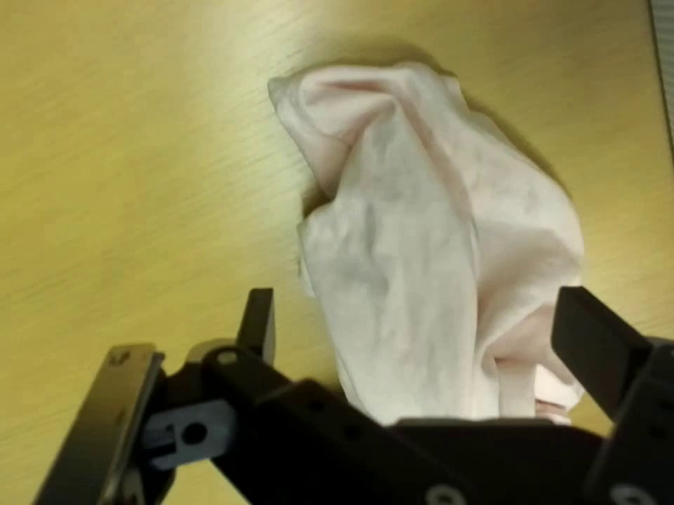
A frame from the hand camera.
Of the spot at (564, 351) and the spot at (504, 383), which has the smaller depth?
the spot at (564, 351)

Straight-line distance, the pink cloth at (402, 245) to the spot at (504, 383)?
128 millimeters

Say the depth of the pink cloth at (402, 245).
315 millimeters

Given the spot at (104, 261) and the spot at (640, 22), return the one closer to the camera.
the spot at (640, 22)

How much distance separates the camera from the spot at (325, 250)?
327 millimeters

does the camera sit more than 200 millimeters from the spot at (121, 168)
yes

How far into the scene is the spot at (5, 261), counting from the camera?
375 millimeters

